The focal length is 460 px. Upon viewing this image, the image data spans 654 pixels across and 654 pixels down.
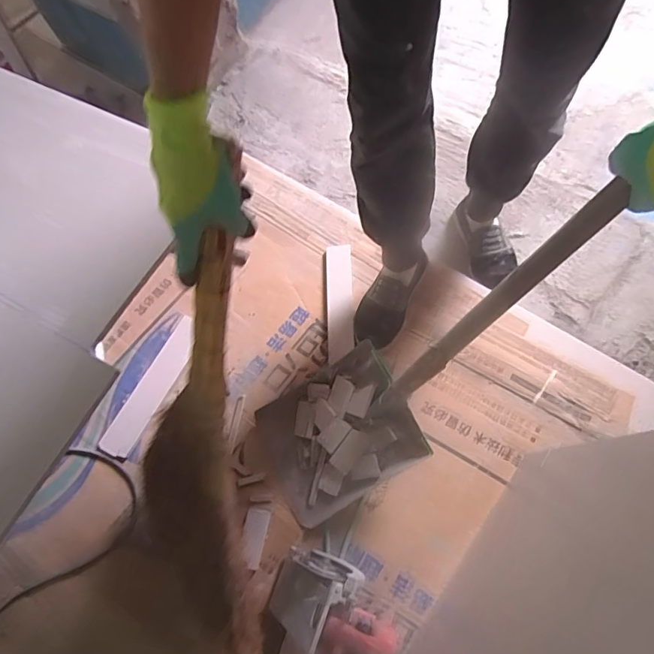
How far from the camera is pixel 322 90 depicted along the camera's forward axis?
46.25 inches

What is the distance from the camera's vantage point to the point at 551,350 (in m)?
0.862

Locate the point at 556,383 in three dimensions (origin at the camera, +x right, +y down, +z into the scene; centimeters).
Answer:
(42.4, 10.6, 81.1)

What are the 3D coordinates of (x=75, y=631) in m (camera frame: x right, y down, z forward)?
(-0.407, 0.499, 0.740)

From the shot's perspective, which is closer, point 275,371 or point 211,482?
point 211,482

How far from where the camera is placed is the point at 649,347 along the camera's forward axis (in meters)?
0.845

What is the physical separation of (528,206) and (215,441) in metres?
0.817

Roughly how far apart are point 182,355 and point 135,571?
388mm

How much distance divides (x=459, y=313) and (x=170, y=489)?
0.597 meters

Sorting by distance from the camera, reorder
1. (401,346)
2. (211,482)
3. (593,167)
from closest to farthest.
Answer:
(211,482), (401,346), (593,167)

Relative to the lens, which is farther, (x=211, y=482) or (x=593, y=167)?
(x=593, y=167)

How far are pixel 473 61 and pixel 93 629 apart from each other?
4.685 ft

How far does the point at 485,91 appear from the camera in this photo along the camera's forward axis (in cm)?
114.8

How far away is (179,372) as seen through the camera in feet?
2.959

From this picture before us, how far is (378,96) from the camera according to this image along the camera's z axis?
1.625ft

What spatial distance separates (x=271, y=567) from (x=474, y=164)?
77.0 cm

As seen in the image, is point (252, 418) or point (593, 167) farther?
point (593, 167)

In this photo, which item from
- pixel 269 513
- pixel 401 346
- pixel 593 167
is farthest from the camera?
pixel 593 167

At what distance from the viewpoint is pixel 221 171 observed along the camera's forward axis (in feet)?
1.428

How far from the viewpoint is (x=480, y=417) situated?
0.806m

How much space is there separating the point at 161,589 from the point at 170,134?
70.9 centimetres

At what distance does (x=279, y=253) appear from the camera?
0.984 meters

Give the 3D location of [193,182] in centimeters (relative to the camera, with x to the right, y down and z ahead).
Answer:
(-11.8, -12.7, 42.8)
